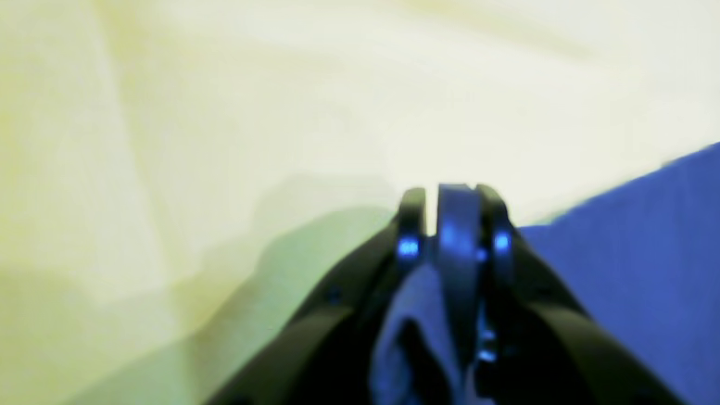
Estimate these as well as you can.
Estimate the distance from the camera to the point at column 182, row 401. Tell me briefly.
131 millimetres, roughly.
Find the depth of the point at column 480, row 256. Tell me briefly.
About 101 millimetres from the camera.
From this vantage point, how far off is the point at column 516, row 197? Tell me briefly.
It's 210 millimetres away.
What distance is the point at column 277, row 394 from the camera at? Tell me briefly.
Depth: 69 millimetres.
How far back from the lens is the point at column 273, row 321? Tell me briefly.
It's roughly 146 millimetres from the lens.
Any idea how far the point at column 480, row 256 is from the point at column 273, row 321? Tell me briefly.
roughly 70 millimetres
